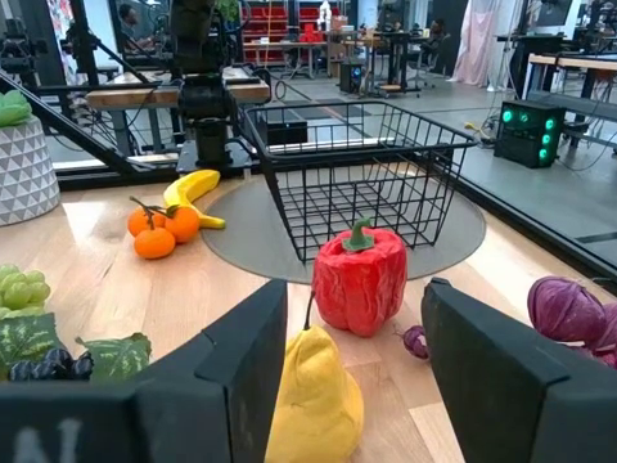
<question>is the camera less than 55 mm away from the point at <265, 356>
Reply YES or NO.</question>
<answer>NO</answer>
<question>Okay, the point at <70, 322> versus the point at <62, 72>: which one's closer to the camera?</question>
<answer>The point at <70, 322> is closest.</answer>
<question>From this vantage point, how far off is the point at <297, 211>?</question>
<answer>Somewhere near 586 mm.</answer>
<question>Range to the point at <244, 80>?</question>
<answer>It's 2138 mm away.</answer>
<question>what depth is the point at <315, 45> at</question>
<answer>It's about 5429 mm away.</answer>
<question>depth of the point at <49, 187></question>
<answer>About 627 mm from the camera.</answer>
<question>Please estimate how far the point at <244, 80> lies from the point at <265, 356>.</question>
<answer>Best guess: 2231 mm.</answer>
